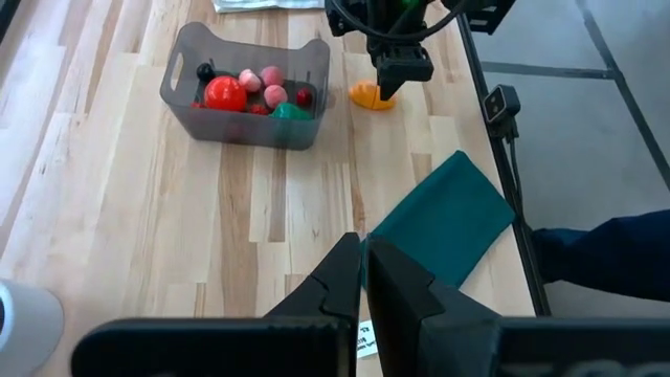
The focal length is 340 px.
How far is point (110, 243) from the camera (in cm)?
39.3
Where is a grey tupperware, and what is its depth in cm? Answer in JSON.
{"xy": [210, 125], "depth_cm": 42.3}
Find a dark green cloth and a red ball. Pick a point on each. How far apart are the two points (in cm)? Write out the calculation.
Dark green cloth: at (447, 220), depth ≈ 45.4 cm
Red ball: at (224, 90), depth ≈ 44.6 cm
Offset in the image plane ≈ 34.2 cm
Depth offset = 45.4 - 44.6 = 0.8 cm
Total distance = sqrt(offset in the image plane^2 + depth offset^2) = sqrt(34.2^2 + 0.8^2) = 34.2 cm
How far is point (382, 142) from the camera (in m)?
0.502
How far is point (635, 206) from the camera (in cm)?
162.8
